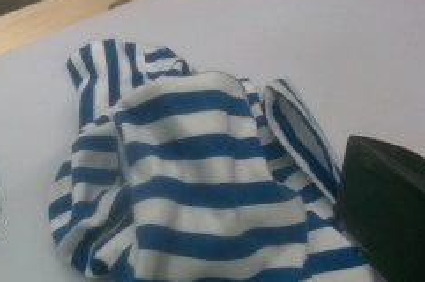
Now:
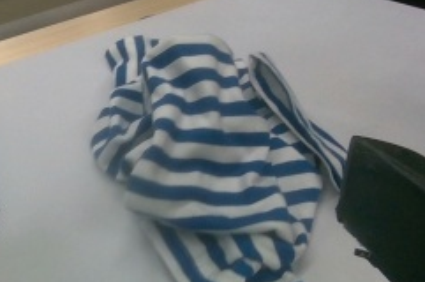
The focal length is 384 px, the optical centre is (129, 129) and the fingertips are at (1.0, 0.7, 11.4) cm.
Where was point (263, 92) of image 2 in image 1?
[284, 137]
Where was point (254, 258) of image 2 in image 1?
out of view
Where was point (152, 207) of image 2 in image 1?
out of view
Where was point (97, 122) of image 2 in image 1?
[56, 183]
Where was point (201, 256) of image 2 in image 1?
out of view
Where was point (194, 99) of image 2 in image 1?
[197, 182]
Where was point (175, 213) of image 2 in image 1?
out of view
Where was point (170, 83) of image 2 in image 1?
[158, 155]
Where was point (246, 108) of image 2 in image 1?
[271, 188]
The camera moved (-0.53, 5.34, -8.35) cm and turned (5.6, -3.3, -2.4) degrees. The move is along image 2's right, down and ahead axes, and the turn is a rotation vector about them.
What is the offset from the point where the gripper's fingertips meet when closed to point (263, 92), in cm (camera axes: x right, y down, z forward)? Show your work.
Match in image 1: (284, 137)
Lens distortion: small
Corrected for the turn = (284, 137) rotated by (-5.6, 3.3, 2.4) degrees = (310, 183)
Shift in y = 183 - 92 = 91 px
Pixels from centre = 183 - 129 = 54 px
Depth = (focal length * move down - pixels from centre * move ahead) / shift = (384 * 5.34 - 54 * (-8.35)) / 91 = (2050.56 - (-450.9)) / 91 = 2501.46 / 91 = 27.5 cm
Right of the camera = (x - centre x) * depth / focal length = (263 - 129) * 27.5 / 384 = 9.6 cm
Down from the camera = (y - centre y) * depth / focal length = (92 - 129) * 27.5 / 384 = -2.6 cm
Offset = (right, down, depth) - fingertips = (9.6, -2.6, 27.5) - (1.0, 0.7, 11.4) = (8.6, -3.3, 16.1) cm
Between the fingers? no
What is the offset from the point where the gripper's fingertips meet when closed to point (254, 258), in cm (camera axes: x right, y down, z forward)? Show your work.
Match in image 1: out of view, so can't triangulate
Depth by eye ≈ 19.7 cm
Right of the camera = (x - centre x) * depth / focal length = (254 - 129) * 19.7 / 384 = 6.4 cm
Down from the camera = (y - centre y) * depth / focal length = (258 - 129) * 19.7 / 384 = 6.6 cm
Offset = (right, down, depth) - fingertips = (6.4, 6.6, 19.7) - (1.0, 0.7, 11.4) = (5.4, 5.9, 8.3) cm
Between the fingers? no
